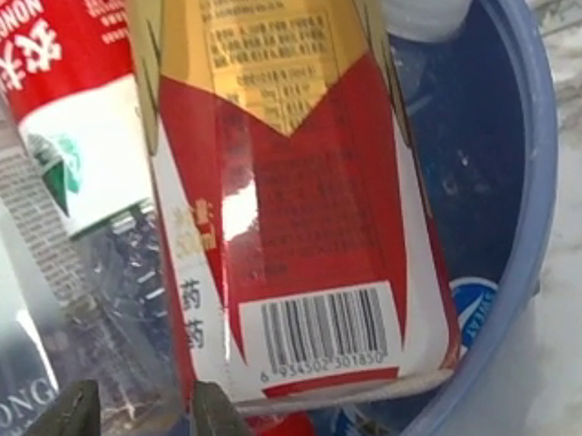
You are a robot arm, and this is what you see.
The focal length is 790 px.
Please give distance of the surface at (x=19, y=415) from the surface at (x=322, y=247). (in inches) 5.5 inches
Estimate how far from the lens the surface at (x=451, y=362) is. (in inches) 6.9 inches
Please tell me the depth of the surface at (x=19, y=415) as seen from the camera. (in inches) 9.8 inches
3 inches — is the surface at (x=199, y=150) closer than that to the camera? No
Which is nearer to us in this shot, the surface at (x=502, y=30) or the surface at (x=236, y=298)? The surface at (x=236, y=298)
